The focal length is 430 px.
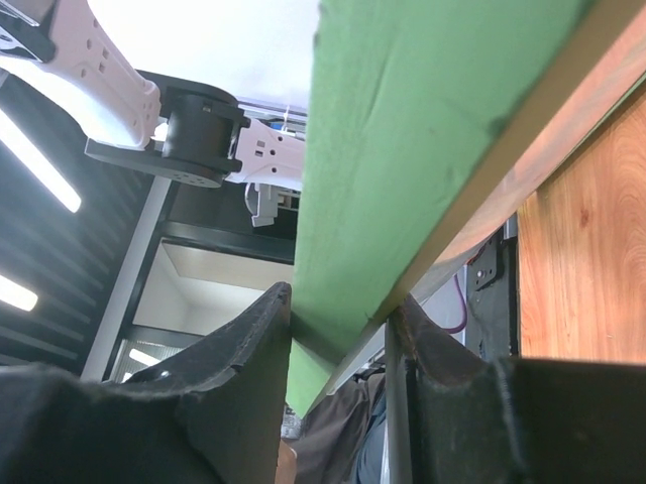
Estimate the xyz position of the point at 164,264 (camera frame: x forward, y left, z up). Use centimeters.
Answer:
(450.5, 160.7, -23.1)

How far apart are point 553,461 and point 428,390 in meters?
0.030

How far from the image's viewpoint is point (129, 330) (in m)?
4.195

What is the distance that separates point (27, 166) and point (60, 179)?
32.7 centimetres

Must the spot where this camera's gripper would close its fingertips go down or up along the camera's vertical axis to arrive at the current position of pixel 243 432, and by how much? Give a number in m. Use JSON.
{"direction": "down", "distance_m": 0.019}

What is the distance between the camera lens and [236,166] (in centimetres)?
44.1

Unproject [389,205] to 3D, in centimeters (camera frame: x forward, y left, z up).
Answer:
(7.4, -1.2, 0.6)

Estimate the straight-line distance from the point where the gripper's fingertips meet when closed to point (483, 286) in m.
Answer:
0.436

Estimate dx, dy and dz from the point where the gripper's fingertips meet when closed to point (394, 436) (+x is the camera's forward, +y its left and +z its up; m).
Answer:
(-0.050, -0.013, -0.028)

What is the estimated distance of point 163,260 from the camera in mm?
4517

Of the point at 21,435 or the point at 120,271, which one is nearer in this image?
the point at 21,435

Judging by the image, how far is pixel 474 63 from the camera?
0.161ft

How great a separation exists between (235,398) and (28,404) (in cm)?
4.7

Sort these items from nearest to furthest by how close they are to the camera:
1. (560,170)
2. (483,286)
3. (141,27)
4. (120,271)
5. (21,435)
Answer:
(21,435) → (560,170) → (483,286) → (141,27) → (120,271)

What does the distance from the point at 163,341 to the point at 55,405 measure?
4.537m

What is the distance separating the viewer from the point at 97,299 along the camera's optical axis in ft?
13.058

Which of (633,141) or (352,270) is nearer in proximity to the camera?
(352,270)

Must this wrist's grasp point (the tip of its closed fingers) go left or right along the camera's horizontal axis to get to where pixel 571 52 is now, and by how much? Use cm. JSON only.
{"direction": "right", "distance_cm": 2.2}

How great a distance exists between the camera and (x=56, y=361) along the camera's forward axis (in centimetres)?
359.3

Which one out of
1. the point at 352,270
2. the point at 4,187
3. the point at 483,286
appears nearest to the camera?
the point at 352,270

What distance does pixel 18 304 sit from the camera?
2.945 meters

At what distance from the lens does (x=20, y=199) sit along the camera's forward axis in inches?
113.28

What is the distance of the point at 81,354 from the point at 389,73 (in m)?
4.523

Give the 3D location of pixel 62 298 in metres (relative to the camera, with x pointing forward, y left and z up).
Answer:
(3.499, 2.034, -0.447)

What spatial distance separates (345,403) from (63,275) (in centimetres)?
302.5

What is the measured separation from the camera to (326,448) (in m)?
1.172

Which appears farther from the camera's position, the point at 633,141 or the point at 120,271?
the point at 120,271
